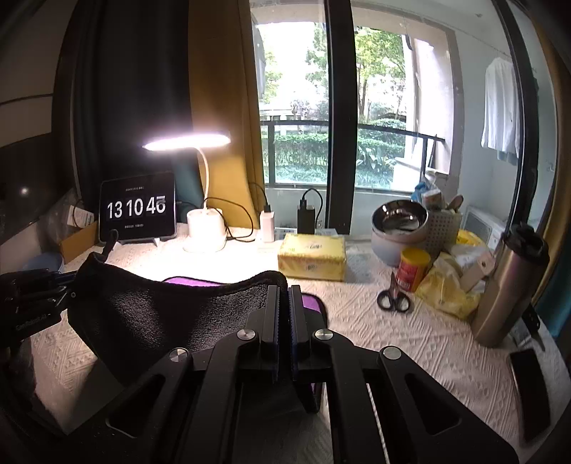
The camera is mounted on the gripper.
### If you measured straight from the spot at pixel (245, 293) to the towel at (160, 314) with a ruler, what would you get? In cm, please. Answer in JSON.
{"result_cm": 7}

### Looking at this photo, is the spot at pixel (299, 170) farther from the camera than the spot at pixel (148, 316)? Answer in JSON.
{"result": true}

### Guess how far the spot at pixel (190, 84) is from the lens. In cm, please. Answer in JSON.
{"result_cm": 38}

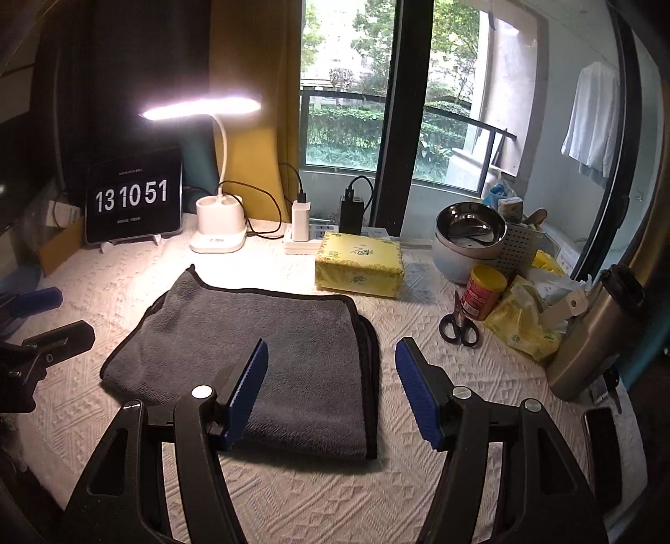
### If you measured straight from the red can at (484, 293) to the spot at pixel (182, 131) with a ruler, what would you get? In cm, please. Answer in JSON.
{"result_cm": 59}

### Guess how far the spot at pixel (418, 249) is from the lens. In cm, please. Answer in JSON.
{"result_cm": 49}

